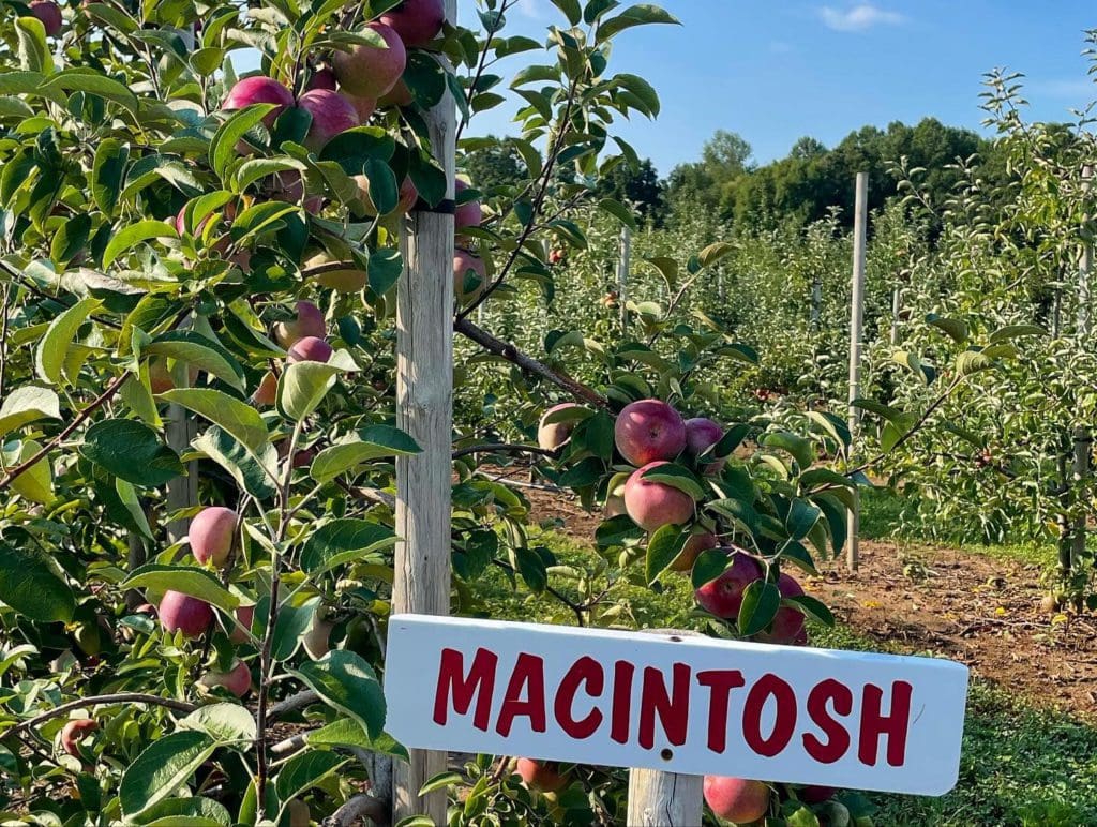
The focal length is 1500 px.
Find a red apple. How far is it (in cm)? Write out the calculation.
Pixel: (371, 64)
Edges: (343, 88), (402, 41)
Apparent size = √((402 - 343)² + (88 - 41)²) = 75 px
Physical size ≈ 7.8 cm
Depth = focal length · physical size / apparent size = 1500 · 7.8 / 75 = 156.0 cm
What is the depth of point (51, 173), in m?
1.508
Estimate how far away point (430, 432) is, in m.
1.679
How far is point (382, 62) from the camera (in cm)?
152.8
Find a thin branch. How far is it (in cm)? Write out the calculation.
Pixel: (102, 701)
Edges: (3, 732), (196, 705)
Apparent size = √((196 - 3)² + (732 - 705)²) = 195 px
Physical size ≈ 18.7 cm
Depth = focal length · physical size / apparent size = 1500 · 18.7 / 195 = 143.8 cm
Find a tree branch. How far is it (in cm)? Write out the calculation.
Pixel: (528, 362)
Edges: (453, 322), (607, 406)
Apparent size = √((607 - 453)² + (406 - 322)²) = 175 px
Physical size ≈ 21.6 cm
Depth = focal length · physical size / apparent size = 1500 · 21.6 / 175 = 185.1 cm
